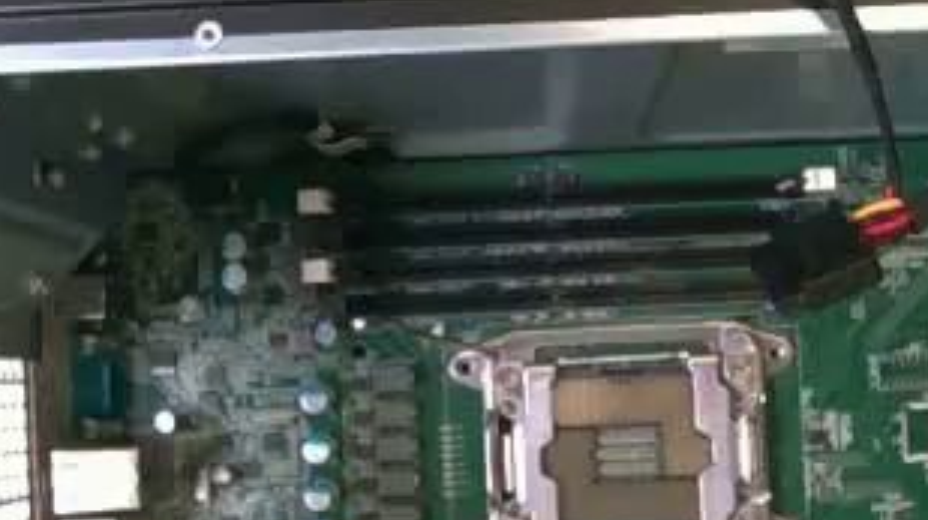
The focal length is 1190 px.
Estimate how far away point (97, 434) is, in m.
0.355
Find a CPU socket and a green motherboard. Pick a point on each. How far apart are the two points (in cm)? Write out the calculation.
CPU socket: pixel (629, 425), depth ≈ 36.1 cm
Green motherboard: pixel (515, 491), depth ≈ 35.8 cm
Offset across the image ≈ 4.0 cm
Depth offset = 36.1 - 35.8 = 0.3 cm
Total distance = √(offset across the image² + depth offset²) = √(4.0² + 0.3²) = 4.0 cm
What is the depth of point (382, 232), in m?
0.361
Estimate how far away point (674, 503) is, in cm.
35.9
